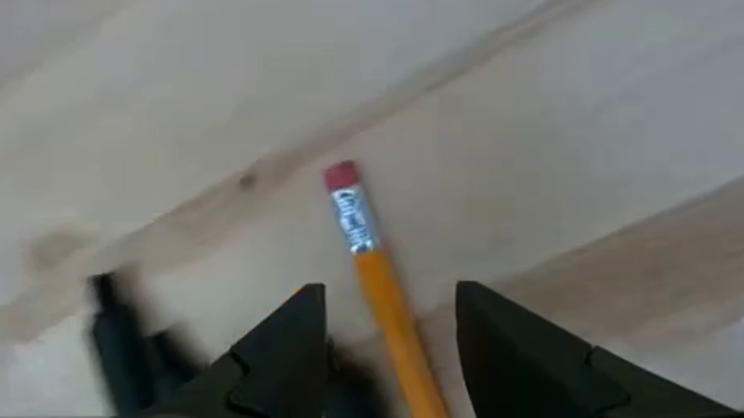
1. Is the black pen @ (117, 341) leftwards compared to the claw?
Yep.
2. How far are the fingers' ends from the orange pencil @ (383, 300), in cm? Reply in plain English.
0.6 centimeters away.
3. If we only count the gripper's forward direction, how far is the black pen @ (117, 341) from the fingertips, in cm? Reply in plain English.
About 1.1 centimeters.
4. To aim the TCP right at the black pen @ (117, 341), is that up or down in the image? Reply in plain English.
Down, in its own frame.
